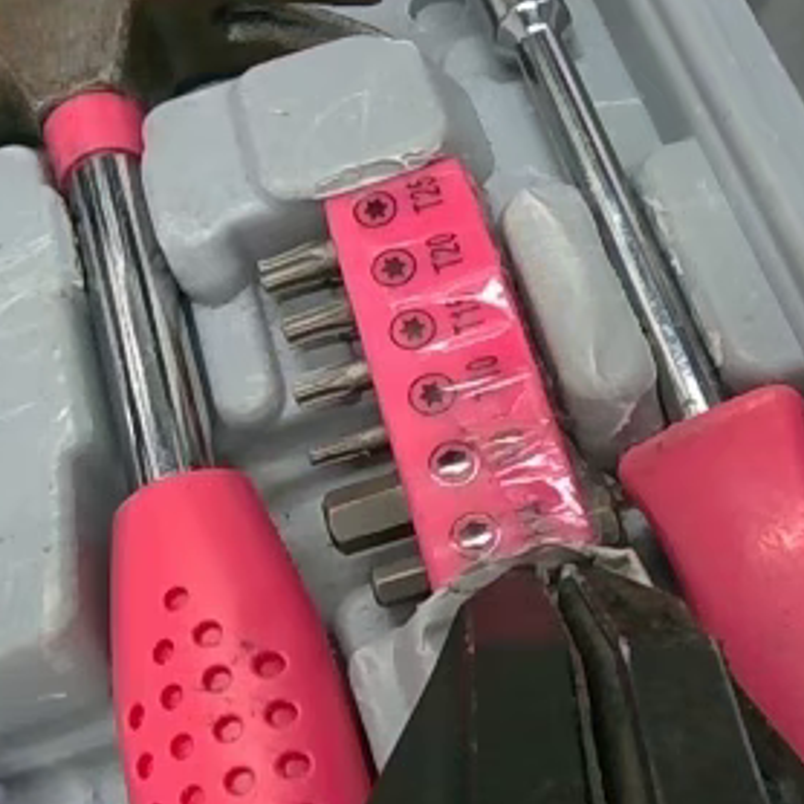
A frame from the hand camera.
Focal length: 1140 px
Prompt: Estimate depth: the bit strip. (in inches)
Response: About 4.5 inches

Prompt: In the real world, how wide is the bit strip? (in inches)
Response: About 0.6 inches

